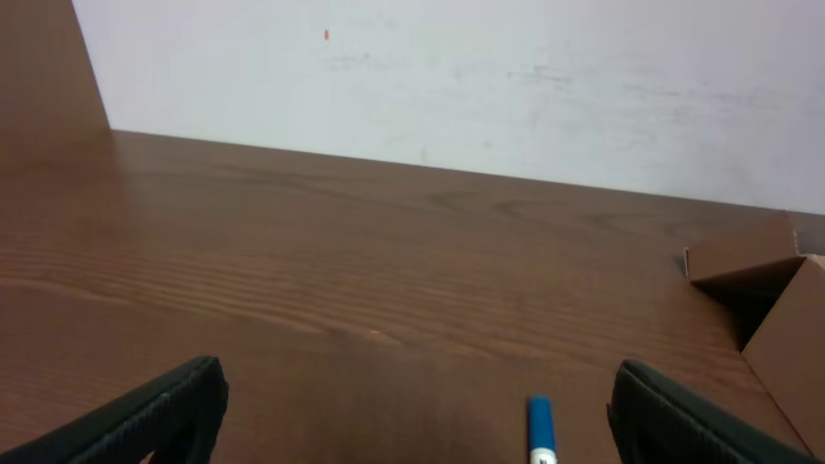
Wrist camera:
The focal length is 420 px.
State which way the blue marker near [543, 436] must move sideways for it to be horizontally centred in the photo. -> left
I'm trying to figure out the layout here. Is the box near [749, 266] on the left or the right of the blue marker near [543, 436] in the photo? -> right
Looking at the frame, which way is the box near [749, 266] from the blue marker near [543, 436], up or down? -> up
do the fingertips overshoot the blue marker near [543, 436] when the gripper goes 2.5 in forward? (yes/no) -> No.
